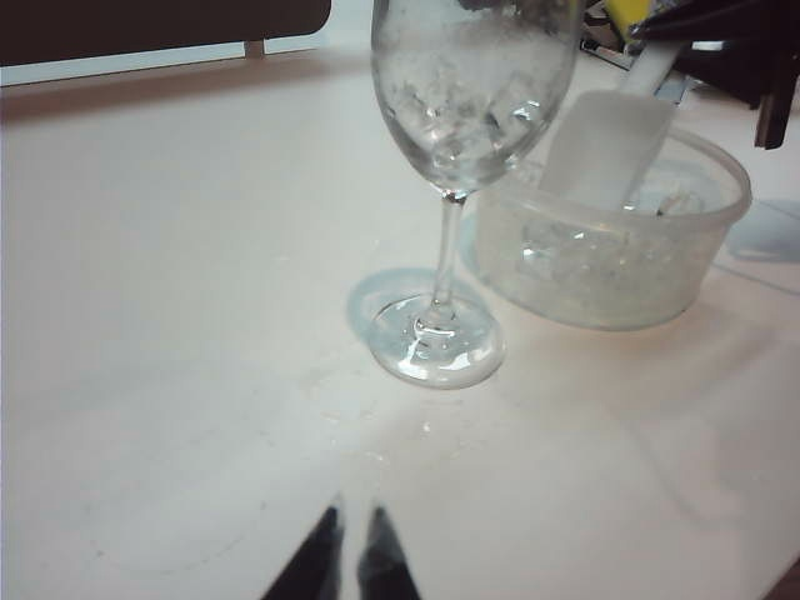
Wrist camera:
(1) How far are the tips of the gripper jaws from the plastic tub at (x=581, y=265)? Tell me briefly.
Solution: My estimate: 9.5 inches.
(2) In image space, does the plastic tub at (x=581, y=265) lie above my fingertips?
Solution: Yes.
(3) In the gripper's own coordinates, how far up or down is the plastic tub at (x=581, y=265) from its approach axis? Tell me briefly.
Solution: Move 2.0 inches down.
